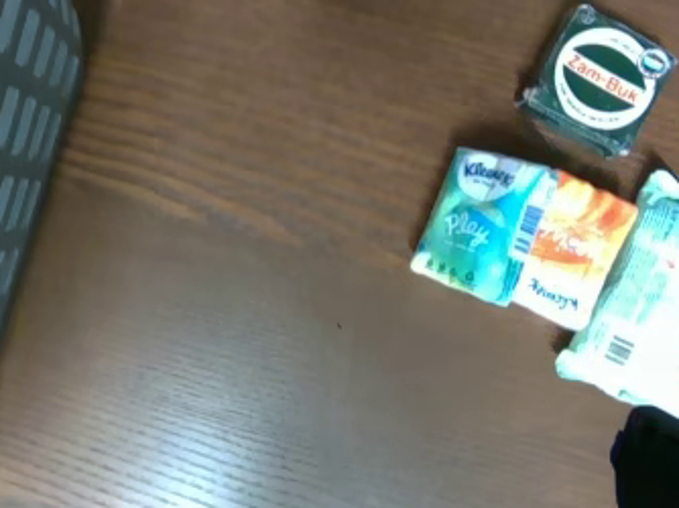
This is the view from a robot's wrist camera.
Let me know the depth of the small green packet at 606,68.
The depth is 35.8 cm.
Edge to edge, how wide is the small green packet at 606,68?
Around 6.3 cm, I'd say.
